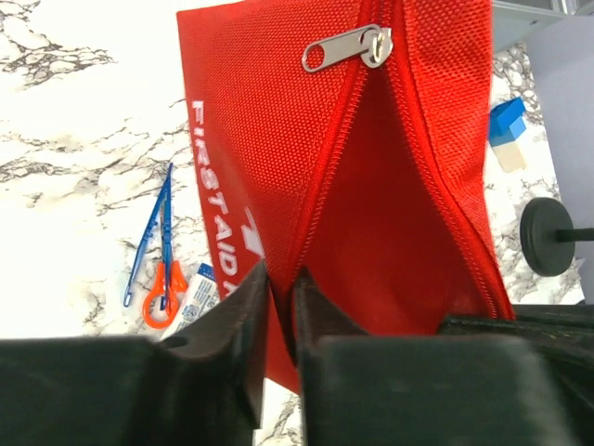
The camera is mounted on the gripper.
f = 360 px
<question>What is the depth value of the spot at pixel [315, 107]? Roughly is fine.</question>
<answer>about 11 centimeters</answer>
<question>Depth-wise, which is further back, the spot at pixel [560, 73] or the spot at pixel [572, 338]?</question>
<answer>the spot at pixel [560, 73]</answer>
<question>Depth reading at the spot at pixel [314, 65]? Roughly is fine.</question>
<answer>about 11 centimeters</answer>
<question>distance from camera to the spot at pixel [429, 234]? Roughly is fine.</question>
<answer>about 12 centimeters</answer>
<question>What's the z-distance of the spot at pixel [333, 290] from the camera? Roughly is fine.</question>
<answer>about 15 centimeters</answer>
<question>From the camera, how far is the spot at pixel [202, 284]? Roughly is fine.</question>
<answer>about 27 centimeters</answer>
